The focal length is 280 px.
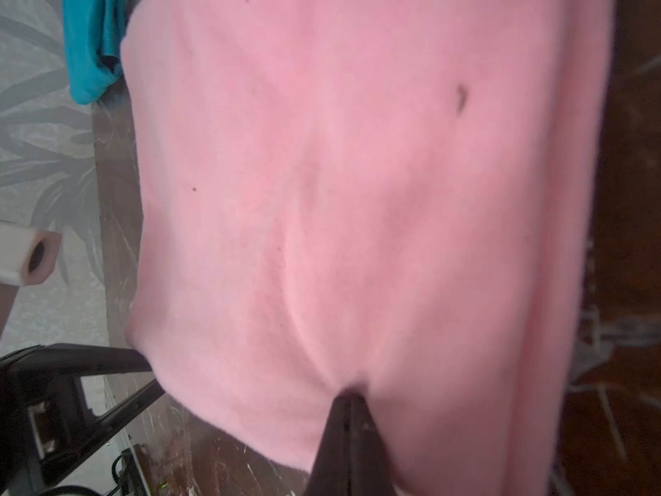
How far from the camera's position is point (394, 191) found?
2.63 inches

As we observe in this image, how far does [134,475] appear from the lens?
419 millimetres

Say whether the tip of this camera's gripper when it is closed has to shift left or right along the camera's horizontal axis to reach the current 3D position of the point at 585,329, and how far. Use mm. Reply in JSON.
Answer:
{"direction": "right", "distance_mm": 52}

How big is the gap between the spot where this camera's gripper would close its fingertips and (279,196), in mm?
70

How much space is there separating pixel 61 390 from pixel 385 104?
22.4cm

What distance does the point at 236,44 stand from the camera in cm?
10.0

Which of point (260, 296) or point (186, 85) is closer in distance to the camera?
point (260, 296)

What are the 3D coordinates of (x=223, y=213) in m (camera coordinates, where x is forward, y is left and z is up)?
(0.117, 0.043, 0.013)

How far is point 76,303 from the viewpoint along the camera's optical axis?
0.567 metres

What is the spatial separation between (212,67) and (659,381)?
157mm

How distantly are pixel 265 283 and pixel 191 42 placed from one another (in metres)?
0.105

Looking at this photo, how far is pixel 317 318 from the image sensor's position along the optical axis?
0.096 m

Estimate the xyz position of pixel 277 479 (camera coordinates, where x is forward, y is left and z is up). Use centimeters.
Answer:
(14.9, 2.8, -11.5)

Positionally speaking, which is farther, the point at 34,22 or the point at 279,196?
the point at 34,22

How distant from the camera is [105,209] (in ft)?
1.455

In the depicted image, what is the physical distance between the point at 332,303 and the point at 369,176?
0.040 m

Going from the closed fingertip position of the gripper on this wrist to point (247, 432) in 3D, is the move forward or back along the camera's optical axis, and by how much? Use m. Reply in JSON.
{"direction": "forward", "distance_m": 0.039}

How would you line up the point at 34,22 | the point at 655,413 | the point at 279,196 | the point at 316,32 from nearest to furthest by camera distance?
the point at 655,413
the point at 316,32
the point at 279,196
the point at 34,22

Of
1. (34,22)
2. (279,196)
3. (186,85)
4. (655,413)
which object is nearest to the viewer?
(655,413)

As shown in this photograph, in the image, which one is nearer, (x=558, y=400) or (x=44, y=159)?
(x=558, y=400)

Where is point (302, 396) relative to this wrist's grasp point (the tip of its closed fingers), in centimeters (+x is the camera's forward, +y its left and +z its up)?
(1.4, 1.5, -0.2)

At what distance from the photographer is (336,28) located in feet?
0.227

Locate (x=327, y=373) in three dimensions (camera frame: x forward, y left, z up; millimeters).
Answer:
(98, 1, -41)

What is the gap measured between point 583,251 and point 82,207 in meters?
0.715

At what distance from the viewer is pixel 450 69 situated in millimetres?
56

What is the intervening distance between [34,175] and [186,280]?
56.1 cm

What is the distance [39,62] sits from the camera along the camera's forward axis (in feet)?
1.571
